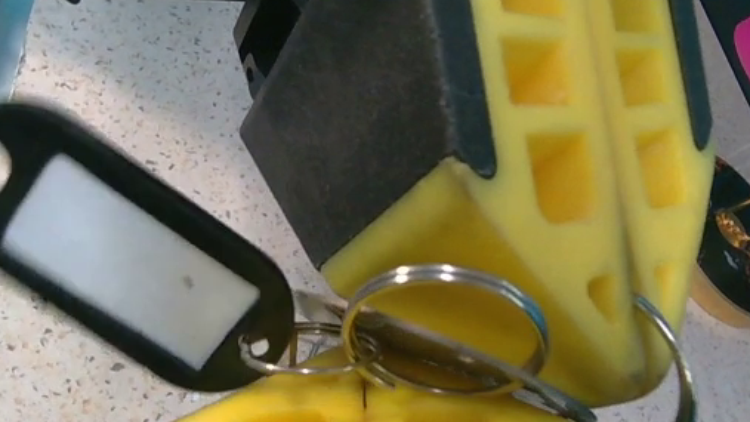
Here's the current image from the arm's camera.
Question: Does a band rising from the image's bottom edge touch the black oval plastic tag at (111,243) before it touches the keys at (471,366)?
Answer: No.

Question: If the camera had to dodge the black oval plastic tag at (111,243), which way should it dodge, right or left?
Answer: Right.

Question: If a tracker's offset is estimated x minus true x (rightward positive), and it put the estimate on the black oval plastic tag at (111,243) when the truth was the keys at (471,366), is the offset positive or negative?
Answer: Negative.

